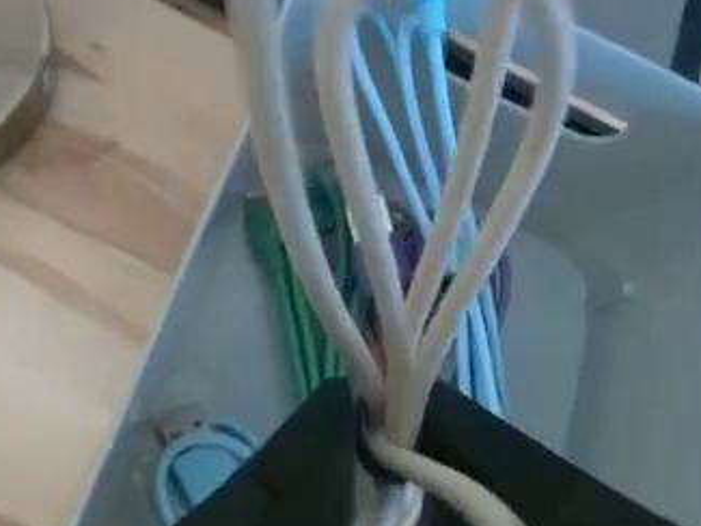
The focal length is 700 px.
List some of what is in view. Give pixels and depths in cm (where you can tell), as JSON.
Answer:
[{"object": "light grey bin", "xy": [676, 264], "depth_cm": 21.0}, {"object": "cream cable", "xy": [344, 95]}]

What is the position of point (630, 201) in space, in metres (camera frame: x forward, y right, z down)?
(0.211, 0.082, -0.018)

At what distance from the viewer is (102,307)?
19.8 cm

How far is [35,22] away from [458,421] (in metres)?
0.181

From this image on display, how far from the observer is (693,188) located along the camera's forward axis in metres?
0.198

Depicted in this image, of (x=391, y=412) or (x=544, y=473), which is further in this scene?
(x=391, y=412)

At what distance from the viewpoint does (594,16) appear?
62.63 inches

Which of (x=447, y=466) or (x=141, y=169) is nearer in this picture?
(x=447, y=466)

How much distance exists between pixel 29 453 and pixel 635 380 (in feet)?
0.565

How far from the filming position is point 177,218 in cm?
21.4

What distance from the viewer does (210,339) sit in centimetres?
20.1

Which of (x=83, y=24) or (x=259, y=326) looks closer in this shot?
(x=259, y=326)

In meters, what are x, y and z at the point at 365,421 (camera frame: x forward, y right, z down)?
(0.101, 0.002, 0.023)

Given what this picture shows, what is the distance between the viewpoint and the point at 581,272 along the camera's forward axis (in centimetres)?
24.3

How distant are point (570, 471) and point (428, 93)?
0.444 ft

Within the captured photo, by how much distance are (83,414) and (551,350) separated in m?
0.147

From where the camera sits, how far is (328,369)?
0.644 feet

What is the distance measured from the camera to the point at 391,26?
0.179 meters
